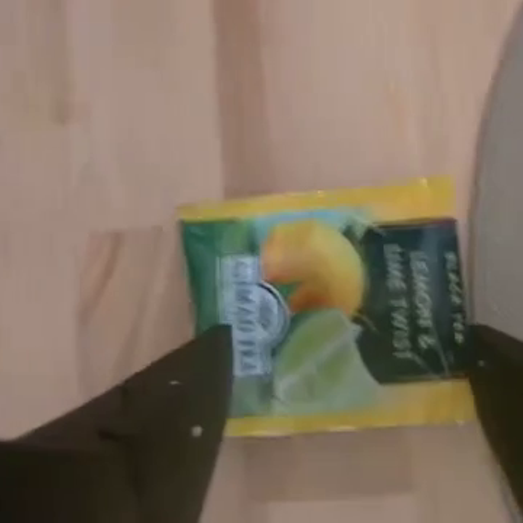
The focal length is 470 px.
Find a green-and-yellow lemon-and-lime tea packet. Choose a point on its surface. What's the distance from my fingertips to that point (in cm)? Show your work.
Where the fingertips would meet: pixel (356, 345), depth ≈ 10.9 cm
Green-and-yellow lemon-and-lime tea packet: pixel (324, 268), depth ≈ 11.0 cm
Forward = object depth - fingertip depth = 11.0 - 10.9 = 0.1 cm
Right of the fingertips ≈ -0.7 cm
Down from the fingertips ≈ -1.8 cm
Total distance = √(forward² + right² + down²) = √(0.1² + (-0.7)² + (-1.8)²) = 1.9 cm
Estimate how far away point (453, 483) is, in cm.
12.3
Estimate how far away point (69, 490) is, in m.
0.044
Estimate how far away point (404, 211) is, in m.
0.112
